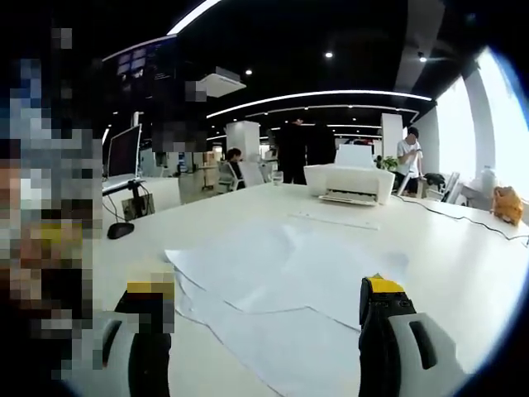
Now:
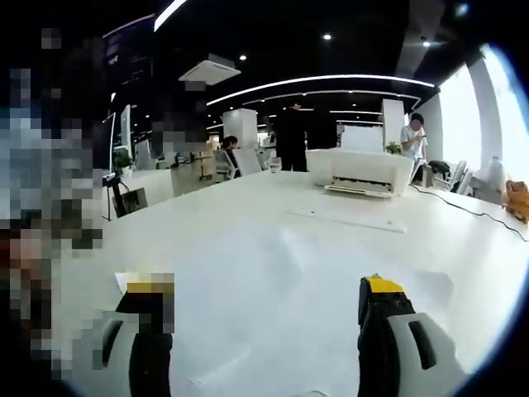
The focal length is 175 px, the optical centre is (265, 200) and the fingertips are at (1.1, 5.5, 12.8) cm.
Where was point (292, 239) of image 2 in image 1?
[290, 239]
